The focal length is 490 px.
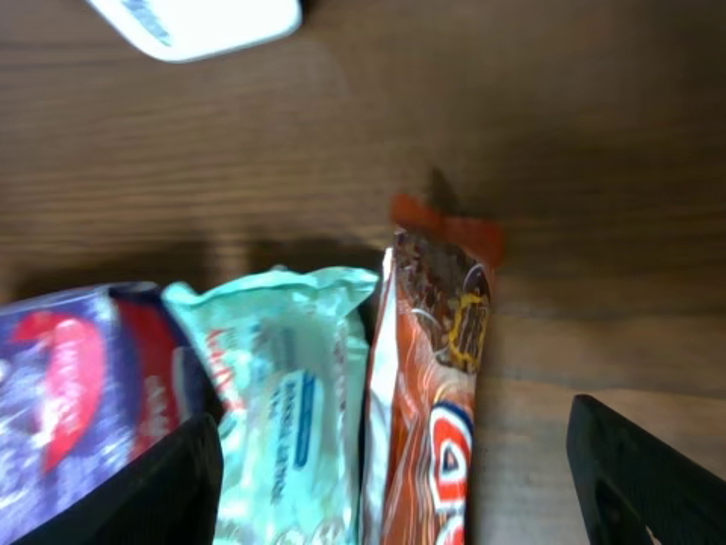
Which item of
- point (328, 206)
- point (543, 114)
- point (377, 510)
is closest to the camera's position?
point (377, 510)

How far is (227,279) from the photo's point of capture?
0.767 ft

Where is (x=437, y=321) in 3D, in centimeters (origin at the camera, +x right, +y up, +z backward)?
(2.6, -1.7, -16.9)

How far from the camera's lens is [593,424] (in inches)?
3.17

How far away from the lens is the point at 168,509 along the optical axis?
74 mm

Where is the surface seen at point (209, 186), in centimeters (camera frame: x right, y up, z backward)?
(-7.5, 4.2, -24.4)

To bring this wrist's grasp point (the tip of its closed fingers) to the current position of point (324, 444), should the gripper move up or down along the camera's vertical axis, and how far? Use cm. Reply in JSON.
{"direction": "down", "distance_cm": 2.7}

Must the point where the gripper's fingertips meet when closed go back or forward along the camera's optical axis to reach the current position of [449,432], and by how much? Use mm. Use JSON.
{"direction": "forward", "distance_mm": 62}

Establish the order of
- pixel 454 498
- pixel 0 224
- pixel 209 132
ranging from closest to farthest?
pixel 454 498 < pixel 209 132 < pixel 0 224

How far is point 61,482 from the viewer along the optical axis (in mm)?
178

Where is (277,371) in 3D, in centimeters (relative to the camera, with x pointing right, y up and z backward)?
(-3.0, -3.5, -17.5)

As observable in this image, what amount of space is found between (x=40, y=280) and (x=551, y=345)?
261mm

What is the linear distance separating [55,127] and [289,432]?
8.97 inches

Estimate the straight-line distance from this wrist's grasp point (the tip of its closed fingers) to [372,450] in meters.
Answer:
0.097

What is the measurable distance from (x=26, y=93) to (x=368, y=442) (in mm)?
279

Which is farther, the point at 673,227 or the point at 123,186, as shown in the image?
the point at 123,186

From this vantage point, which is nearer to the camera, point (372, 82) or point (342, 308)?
point (342, 308)

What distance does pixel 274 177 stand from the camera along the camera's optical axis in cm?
23.3

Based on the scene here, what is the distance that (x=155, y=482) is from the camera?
0.228ft

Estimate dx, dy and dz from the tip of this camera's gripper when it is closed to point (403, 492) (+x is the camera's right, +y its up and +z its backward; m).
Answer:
(0.011, -0.043, -0.077)

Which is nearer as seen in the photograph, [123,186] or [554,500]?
[554,500]

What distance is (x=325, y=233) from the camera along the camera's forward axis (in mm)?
222

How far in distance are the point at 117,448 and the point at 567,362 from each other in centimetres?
16.8

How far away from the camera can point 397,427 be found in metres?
0.186

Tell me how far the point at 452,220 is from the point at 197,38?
15.1 cm

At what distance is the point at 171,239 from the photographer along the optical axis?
0.246 meters

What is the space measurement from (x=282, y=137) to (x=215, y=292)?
3.47 inches
